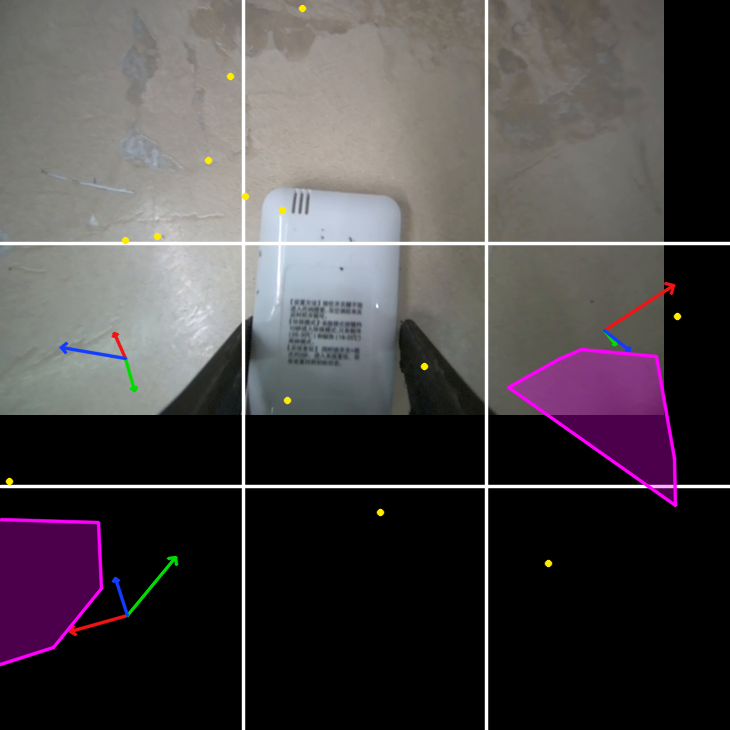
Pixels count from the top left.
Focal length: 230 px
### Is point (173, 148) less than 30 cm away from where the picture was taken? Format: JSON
{"estimate": true}

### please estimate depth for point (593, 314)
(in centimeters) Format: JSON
{"estimate_cm": 10.7}

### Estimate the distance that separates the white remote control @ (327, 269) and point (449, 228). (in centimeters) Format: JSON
{"estimate_cm": 6.1}

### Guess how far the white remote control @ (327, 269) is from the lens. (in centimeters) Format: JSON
{"estimate_cm": 8.5}

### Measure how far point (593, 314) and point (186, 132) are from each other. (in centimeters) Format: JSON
{"estimate_cm": 20.1}

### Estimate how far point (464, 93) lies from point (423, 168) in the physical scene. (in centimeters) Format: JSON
{"estimate_cm": 4.1}

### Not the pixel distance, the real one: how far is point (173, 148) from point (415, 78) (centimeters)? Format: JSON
{"estimate_cm": 11.7}

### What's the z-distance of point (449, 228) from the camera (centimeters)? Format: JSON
{"estimate_cm": 10.7}

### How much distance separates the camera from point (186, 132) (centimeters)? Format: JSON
{"estimate_cm": 10.5}

